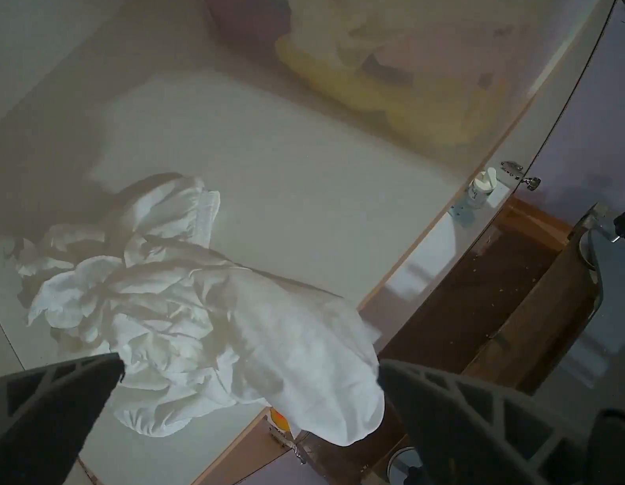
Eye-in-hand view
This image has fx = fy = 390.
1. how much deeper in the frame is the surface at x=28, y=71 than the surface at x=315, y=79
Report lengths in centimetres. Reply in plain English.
Around 8.1 cm, I think.
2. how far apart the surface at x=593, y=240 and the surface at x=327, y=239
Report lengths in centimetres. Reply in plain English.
Approximately 79.0 cm.
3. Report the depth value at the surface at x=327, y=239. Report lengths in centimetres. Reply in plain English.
31.7 cm, roughly.
